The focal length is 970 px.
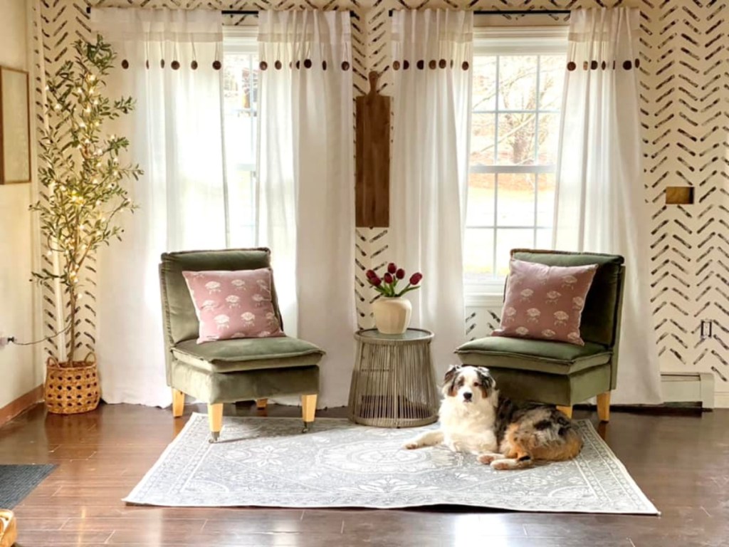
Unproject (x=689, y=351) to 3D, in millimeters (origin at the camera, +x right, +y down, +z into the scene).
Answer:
(1947, 467, 5832)

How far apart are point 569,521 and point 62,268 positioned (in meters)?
3.42

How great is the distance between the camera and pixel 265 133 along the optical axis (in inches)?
224

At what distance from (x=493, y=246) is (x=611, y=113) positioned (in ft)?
3.50

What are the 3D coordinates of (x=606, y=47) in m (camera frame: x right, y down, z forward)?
(1.38, -1.29, 5.57)

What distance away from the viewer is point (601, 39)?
5.57m

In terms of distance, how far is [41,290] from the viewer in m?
5.84

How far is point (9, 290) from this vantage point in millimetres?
5434

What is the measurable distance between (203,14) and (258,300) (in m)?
1.71

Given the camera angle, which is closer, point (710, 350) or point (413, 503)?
point (413, 503)

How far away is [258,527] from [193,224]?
94.4 inches

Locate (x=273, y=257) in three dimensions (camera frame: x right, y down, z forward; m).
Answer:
(-0.54, -0.10, 5.79)

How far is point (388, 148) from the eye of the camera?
5746mm

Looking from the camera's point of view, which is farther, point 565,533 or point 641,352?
point 641,352

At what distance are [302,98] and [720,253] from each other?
2.62m

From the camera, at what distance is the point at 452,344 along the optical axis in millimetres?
5793

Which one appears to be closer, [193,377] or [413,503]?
[413,503]

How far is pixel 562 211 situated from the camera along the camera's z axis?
5.73 metres

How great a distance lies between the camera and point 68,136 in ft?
19.0

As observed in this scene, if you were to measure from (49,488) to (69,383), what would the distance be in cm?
134

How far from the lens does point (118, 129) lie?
18.7 ft
